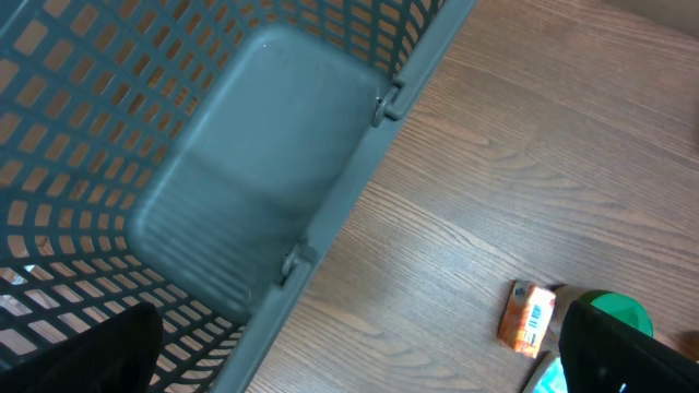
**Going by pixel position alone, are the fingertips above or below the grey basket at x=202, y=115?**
The fingertips appear below the grey basket at x=202, y=115 in the picture.

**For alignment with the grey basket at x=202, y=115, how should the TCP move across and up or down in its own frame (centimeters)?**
The alignment correction needed for the grey basket at x=202, y=115 in the tool frame is 19.6 cm to the left and 3.5 cm down.

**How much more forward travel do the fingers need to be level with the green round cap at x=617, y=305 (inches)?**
The approach depth from the fingertips to the green round cap at x=617, y=305 is about 7.7 in.

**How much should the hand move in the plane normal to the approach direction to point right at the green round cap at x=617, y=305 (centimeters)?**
Aligning the claw with the green round cap at x=617, y=305 in the gripper frame takes 26.5 cm to the right and 17.7 cm down.

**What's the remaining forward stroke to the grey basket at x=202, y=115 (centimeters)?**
Only counting the approach direction, the grey basket at x=202, y=115 is forward of the fingertip plane by 39.5 cm.

